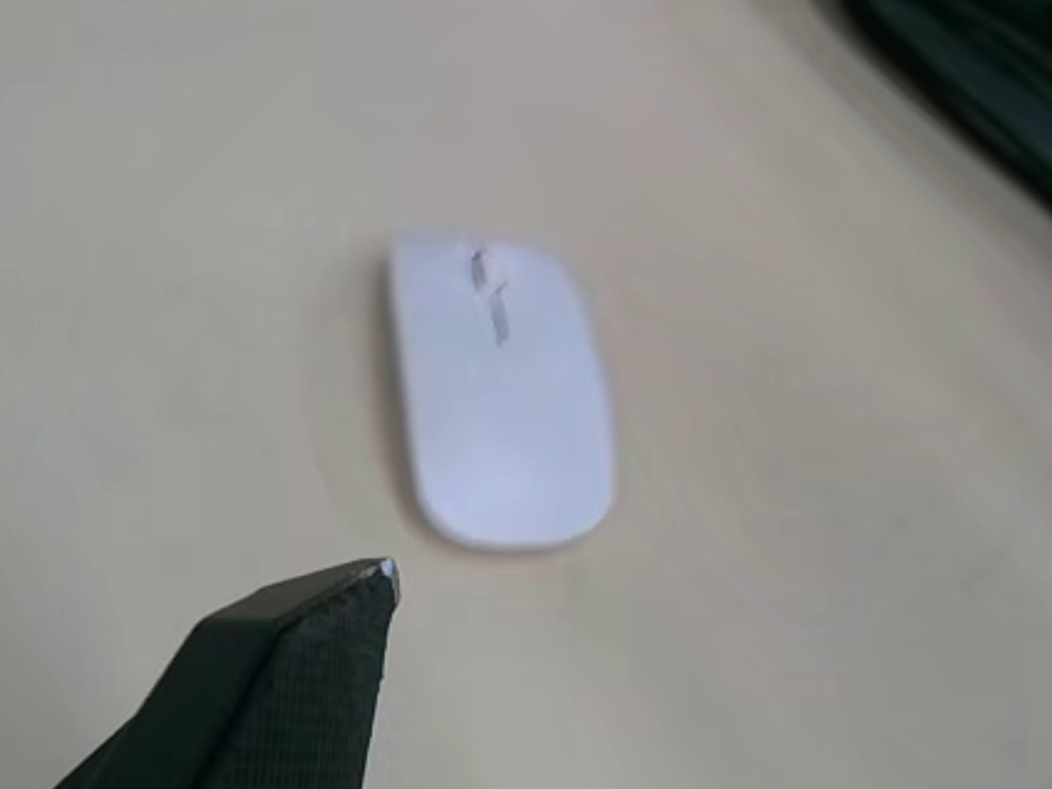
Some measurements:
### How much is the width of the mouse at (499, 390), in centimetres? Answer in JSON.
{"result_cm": 5.9}

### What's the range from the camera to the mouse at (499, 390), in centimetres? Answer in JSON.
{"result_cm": 27.2}

